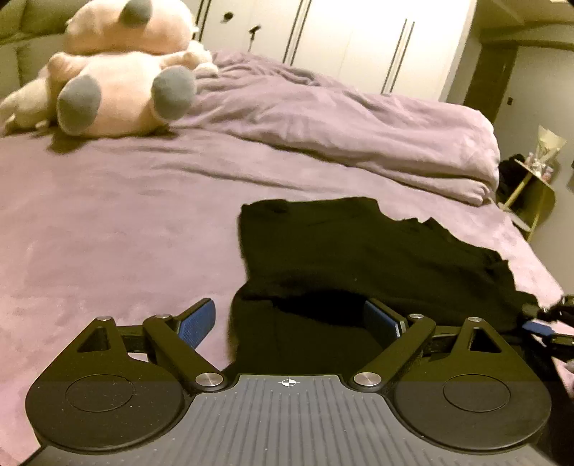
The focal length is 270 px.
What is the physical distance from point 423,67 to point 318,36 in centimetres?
87.4

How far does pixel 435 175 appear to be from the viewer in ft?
1.966

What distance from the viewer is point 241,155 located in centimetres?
48.4

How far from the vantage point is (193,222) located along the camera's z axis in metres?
0.300

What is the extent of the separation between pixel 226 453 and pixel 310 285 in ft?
0.611

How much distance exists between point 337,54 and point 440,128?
1.535 meters

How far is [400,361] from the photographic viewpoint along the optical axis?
0.219ft

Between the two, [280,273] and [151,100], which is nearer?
[280,273]

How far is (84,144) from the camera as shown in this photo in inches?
15.40

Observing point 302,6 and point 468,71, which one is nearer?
point 302,6

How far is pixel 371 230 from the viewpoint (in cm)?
36.0

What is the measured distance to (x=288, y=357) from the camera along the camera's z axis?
0.179 meters

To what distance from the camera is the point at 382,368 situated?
0.064m

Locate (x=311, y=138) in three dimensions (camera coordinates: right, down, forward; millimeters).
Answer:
(55, -220, 574)

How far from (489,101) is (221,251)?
3.798 m

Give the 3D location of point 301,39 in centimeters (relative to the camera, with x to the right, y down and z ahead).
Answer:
(11.1, -153.3, 167.8)

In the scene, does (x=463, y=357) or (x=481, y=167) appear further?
(x=481, y=167)
